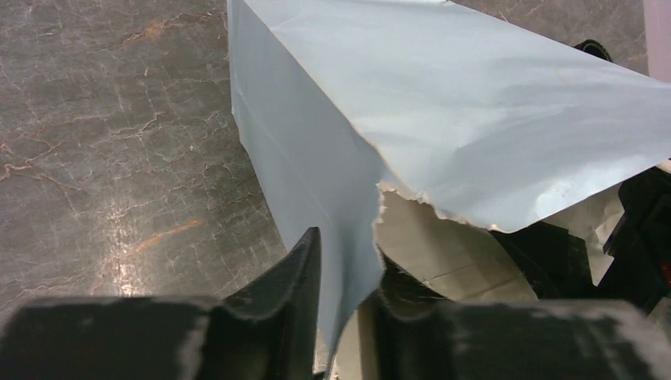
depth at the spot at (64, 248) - 26 centimeters
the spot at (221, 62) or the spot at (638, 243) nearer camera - The spot at (638, 243)
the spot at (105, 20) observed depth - 28 centimeters
